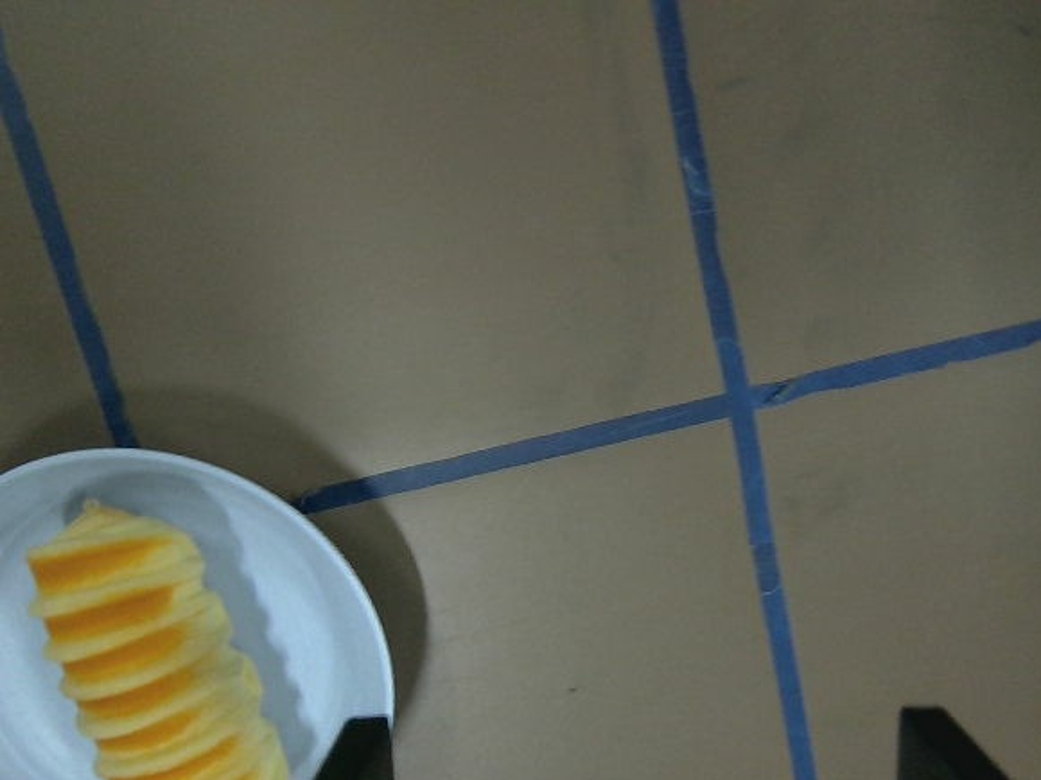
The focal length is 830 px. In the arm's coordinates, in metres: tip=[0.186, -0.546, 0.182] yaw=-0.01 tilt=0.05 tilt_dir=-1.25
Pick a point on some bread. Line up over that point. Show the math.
Bread: pixel (166, 694)
Where the gripper would land: (599, 495)
Error right in the picture ≈ -0.167 m
Error up in the picture ≈ -0.063 m
Picture right, in the arm's axes = (cos(yaw), sin(yaw)) = (cos(-0.01), sin(-0.01)) = (1.000, -0.010)
Picture up, in the arm's axes = (-sin(yaw), cos(yaw)) = (0.010, 1.000)
Move = error right × picture right + error up × picture up = -0.167 × (1.000, -0.010) + (-0.063) × (0.010, 1.000) = (-0.168, -0.061) m
New position = tip + move = (0.186, -0.546) + (-0.168, -0.061) = (0.018, -0.607) m
Length of the move = √((-0.168)² + (-0.061)²) = 0.179 m
Lined up to begin with (within 0.02 m)? 0.179 ≥ 0.02, so no
